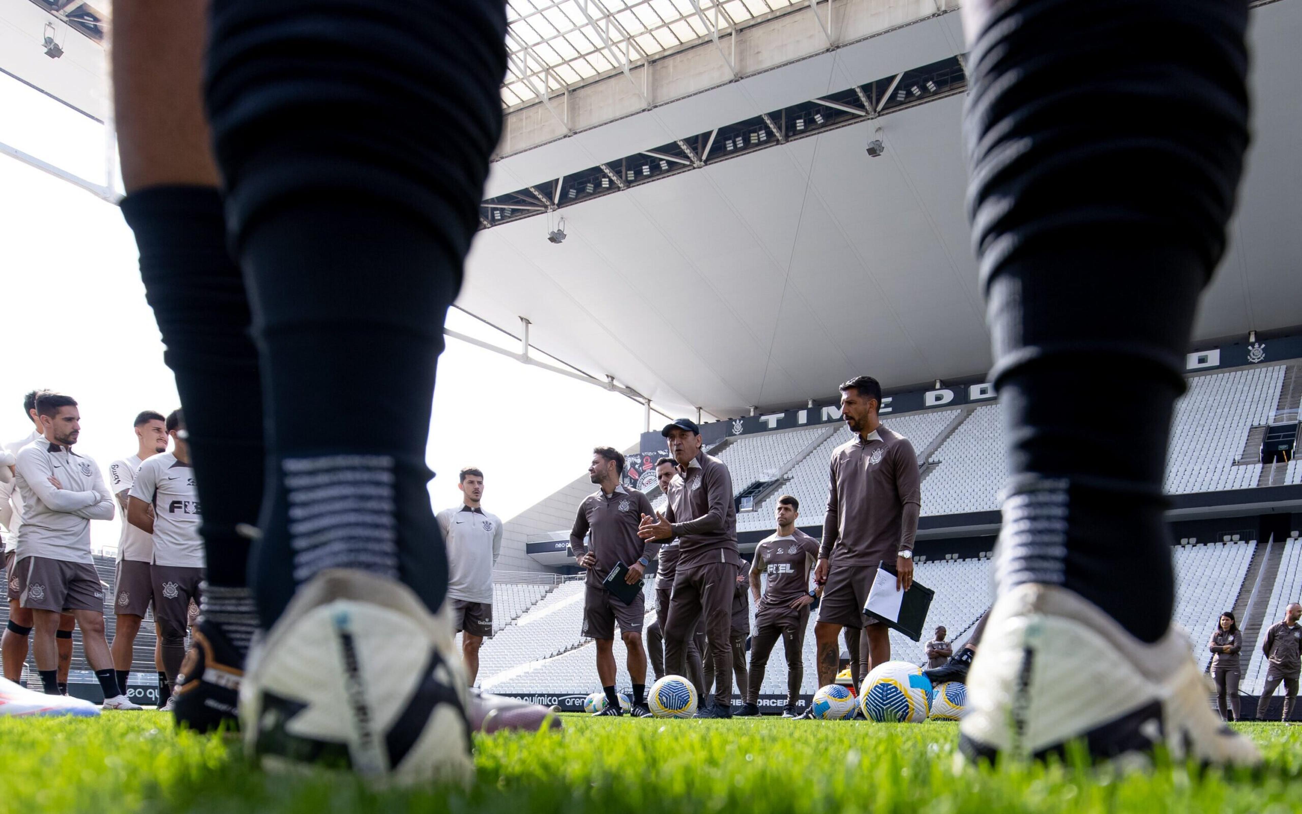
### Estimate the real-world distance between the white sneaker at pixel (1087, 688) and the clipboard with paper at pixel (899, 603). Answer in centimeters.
Approx. 400.3 cm.

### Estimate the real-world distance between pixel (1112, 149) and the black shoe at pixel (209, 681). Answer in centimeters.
Approx. 84.2 cm.

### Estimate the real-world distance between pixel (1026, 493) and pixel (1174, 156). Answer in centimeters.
Approx. 23.5 cm.

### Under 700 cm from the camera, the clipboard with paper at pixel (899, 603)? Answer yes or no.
Yes.

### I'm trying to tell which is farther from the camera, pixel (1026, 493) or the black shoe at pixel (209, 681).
The black shoe at pixel (209, 681).

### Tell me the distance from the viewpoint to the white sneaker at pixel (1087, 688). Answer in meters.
Approx. 0.734 m.

